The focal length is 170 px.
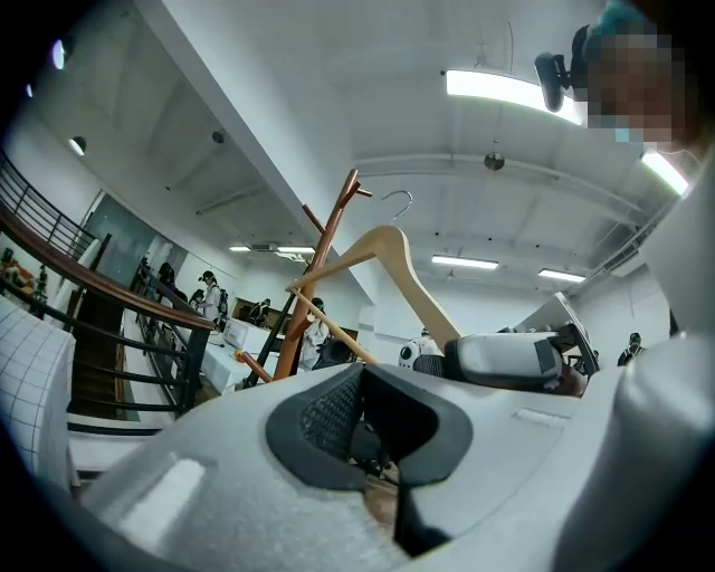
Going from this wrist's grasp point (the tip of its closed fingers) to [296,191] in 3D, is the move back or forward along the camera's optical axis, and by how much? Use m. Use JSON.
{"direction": "forward", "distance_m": 1.165}

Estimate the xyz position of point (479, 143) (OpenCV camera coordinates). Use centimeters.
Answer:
(145.4, -168.8, 142.1)

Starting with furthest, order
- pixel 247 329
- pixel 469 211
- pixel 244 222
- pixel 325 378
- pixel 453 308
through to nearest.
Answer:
pixel 244 222 > pixel 453 308 > pixel 469 211 > pixel 247 329 > pixel 325 378

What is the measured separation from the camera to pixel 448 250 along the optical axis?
3369 mm

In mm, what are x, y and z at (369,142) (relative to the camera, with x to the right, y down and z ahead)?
(132, -1876, 1863)

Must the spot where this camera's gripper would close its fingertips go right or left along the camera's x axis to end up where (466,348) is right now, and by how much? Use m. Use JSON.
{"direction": "right", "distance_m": 0.041}

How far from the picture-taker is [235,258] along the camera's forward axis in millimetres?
5530

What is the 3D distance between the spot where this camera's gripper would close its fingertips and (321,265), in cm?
32.2

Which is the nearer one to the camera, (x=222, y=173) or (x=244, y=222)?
(x=222, y=173)

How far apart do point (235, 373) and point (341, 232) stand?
189.4 cm

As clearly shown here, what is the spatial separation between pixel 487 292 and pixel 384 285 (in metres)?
2.539

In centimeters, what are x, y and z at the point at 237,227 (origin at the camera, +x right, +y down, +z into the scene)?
(-378.4, -173.4, 444.1)

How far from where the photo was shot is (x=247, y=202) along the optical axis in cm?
333.8

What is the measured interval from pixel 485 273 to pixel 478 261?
1135mm

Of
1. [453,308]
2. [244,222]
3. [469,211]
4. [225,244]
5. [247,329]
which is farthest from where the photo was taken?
[225,244]

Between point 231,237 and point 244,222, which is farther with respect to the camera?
point 231,237

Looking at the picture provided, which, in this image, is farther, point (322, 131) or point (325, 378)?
point (322, 131)

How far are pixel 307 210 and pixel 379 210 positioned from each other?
111.13 inches

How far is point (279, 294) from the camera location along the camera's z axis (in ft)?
16.451

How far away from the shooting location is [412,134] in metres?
1.628

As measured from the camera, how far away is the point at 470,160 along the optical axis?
1590mm

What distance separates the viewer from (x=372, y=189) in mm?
2547

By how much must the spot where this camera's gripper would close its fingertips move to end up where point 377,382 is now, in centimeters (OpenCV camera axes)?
(0.2, 0.3, -2.2)

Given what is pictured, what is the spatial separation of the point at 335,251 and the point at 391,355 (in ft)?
9.050

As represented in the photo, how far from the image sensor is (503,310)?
3.220 metres

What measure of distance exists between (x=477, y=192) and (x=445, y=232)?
1.026m

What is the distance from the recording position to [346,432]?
3.08 inches
